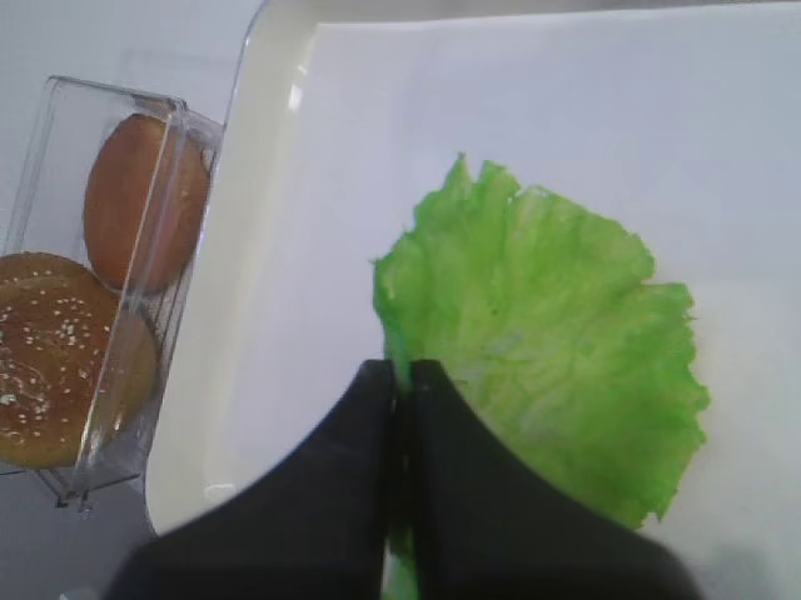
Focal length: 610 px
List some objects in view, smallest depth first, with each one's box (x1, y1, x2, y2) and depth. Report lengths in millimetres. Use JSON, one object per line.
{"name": "white tray", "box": [146, 0, 801, 600], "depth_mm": 185}
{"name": "brown bread bun", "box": [0, 252, 158, 469], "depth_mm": 296}
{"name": "brown bread bun", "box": [84, 114, 209, 291], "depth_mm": 334}
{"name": "clear plastic container", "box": [3, 76, 222, 505], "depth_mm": 365}

